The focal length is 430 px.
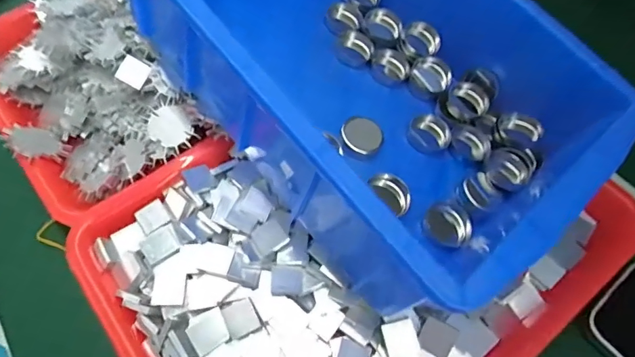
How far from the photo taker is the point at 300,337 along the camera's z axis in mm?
272

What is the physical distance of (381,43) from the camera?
1.130ft

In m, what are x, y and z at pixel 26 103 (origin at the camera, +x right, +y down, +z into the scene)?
(-0.244, -0.063, 0.361)

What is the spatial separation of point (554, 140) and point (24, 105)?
0.415m

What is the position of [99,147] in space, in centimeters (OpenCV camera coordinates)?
(-16.8, -2.4, 33.3)

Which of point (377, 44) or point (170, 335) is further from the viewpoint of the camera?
point (377, 44)

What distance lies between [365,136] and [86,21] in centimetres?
25.0

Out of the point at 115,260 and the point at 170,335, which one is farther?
the point at 115,260

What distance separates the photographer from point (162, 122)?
1.100ft

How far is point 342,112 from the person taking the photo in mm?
299

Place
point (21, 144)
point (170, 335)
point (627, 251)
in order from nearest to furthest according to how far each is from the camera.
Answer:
point (170, 335), point (627, 251), point (21, 144)

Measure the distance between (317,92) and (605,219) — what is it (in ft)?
0.739

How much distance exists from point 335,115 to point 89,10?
9.01 inches

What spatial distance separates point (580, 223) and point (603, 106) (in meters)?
0.088

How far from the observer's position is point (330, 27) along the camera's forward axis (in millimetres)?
341

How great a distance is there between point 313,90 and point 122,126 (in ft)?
0.536

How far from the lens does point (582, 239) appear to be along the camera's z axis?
1.002 ft

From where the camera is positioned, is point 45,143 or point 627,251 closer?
point 627,251

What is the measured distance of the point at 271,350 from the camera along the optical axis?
267 mm

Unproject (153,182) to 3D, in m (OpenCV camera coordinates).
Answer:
(-0.120, 0.003, 0.314)

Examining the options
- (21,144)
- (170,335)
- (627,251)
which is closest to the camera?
(170,335)

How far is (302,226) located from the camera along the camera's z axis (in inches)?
11.46

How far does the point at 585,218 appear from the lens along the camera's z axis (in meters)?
0.322
